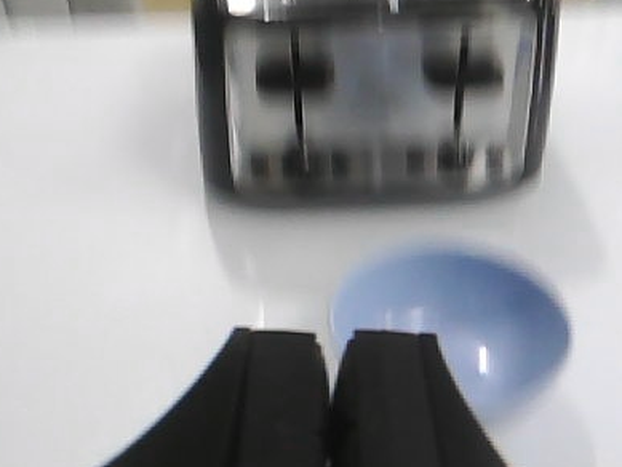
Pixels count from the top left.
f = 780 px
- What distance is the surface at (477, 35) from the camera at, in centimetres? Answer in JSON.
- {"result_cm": 52.8}
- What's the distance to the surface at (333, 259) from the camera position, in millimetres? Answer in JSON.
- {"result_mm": 569}
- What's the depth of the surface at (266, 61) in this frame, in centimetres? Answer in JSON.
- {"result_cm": 52.8}
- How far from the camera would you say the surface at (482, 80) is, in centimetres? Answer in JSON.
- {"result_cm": 54.3}
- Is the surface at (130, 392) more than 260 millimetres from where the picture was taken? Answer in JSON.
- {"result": true}
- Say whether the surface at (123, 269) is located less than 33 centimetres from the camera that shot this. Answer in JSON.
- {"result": false}
